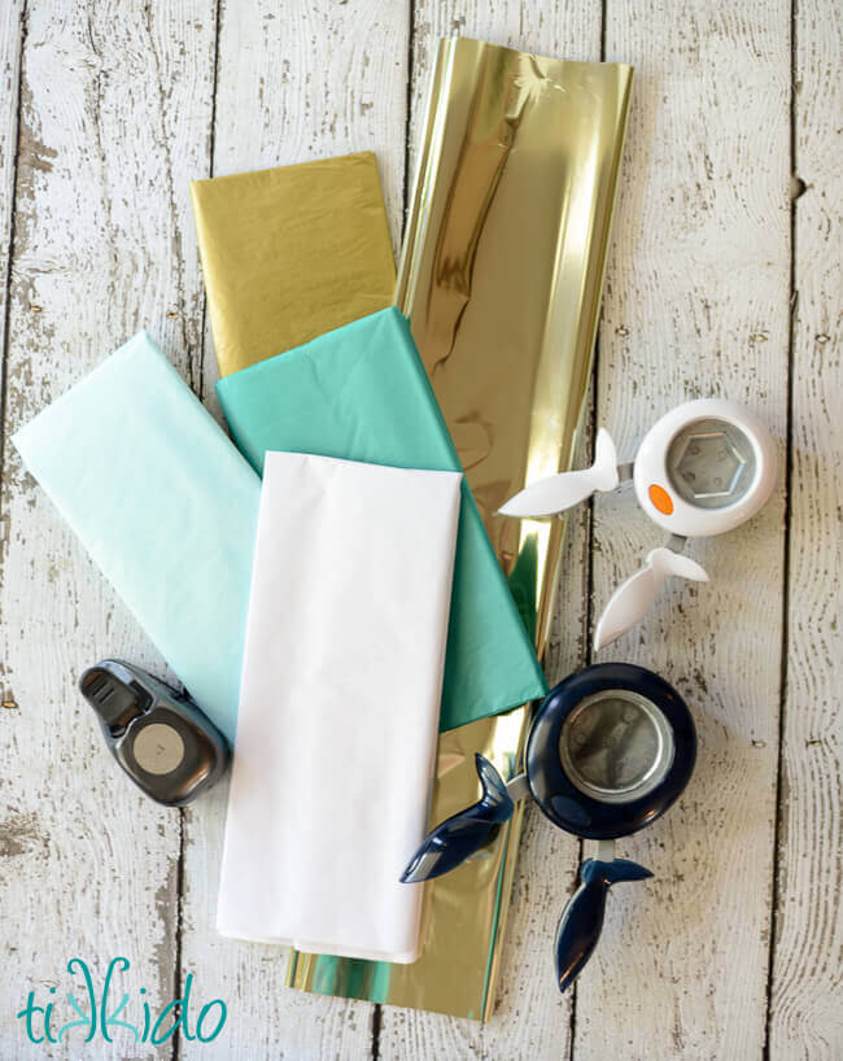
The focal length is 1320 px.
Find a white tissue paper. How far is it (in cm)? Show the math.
Location: (339, 706)
Endpoints: (315, 951), (362, 464)
Size in pixels = √((362 - 315)² + (951 - 464)²) = 489 px
Real size ≈ 25.4 cm
Distance from the camera = focal length · real size / size in pixels = 1320 · 25.4 / 489 = 68.6 cm
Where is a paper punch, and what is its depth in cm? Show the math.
Location: (582, 787)
Endpoints: (416, 881), (660, 679)
Size in pixels = √((660 - 416)² + (881 - 679)²) = 317 px
Real size ≈ 15.8 cm
Distance from the camera = focal length · real size / size in pixels = 1320 · 15.8 / 317 = 65.8 cm
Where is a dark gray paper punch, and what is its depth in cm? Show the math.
Location: (154, 732)
Endpoints: (92, 667), (208, 787)
Size in pixels = √((208 - 92)² + (787 - 667)²) = 167 px
Real size ≈ 8.5 cm
Distance from the camera = focal length · real size / size in pixels = 1320 · 8.5 / 167 = 67.2 cm
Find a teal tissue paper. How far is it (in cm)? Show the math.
Location: (403, 432)
Endpoints: (306, 346), (524, 701)
Size in pixels = √((524 - 306)² + (701 - 346)²) = 417 px
Real size ≈ 21.8 cm
Distance from the camera = focal length · real size / size in pixels = 1320 · 21.8 / 417 = 69.0 cm
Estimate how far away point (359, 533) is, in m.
0.688
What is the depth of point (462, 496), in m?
0.691
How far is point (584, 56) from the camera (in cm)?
70.9
